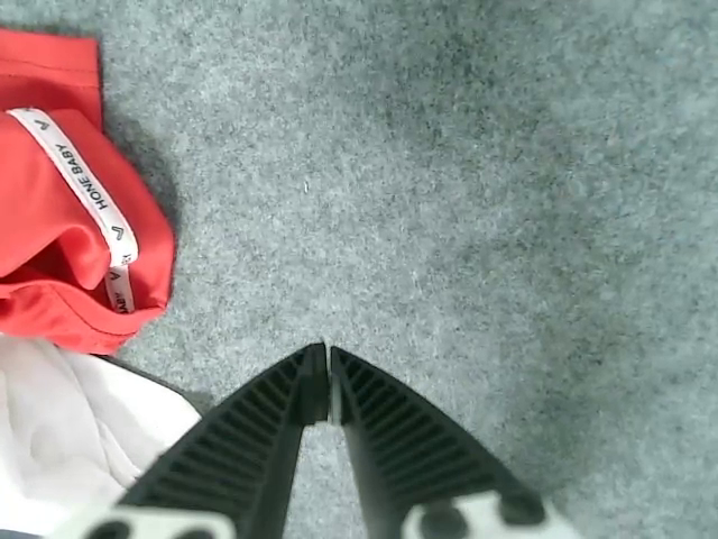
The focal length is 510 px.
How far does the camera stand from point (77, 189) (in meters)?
0.171

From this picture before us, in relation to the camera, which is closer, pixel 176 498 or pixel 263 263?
pixel 176 498

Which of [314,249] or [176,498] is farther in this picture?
[314,249]

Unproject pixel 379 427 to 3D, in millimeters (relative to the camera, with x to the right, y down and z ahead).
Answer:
(4, 30, 99)

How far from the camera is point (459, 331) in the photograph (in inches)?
9.03

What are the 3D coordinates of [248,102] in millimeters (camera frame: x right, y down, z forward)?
(-43, -67, 203)

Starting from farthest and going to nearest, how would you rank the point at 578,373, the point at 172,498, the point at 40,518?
the point at 578,373
the point at 40,518
the point at 172,498

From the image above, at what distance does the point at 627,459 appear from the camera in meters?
0.246

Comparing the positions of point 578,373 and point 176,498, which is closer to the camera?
point 176,498

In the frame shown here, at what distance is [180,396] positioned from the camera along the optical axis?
237mm

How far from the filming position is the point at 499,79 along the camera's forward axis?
19.9 centimetres

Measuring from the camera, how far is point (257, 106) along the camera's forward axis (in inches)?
7.99

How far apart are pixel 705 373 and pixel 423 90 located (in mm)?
181

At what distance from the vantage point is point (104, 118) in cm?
20.4

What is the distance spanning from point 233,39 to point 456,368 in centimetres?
16.8

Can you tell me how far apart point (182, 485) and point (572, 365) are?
0.197m

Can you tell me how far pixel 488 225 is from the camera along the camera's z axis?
0.215 m

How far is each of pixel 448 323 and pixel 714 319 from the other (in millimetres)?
118

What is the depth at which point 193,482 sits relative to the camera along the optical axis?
3.29 inches

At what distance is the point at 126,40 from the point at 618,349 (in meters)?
0.245

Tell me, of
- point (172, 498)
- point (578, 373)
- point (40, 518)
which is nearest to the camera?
point (172, 498)

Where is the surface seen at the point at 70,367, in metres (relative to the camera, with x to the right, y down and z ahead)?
(-0.130, 0.044, 0.231)

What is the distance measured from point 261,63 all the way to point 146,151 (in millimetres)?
59
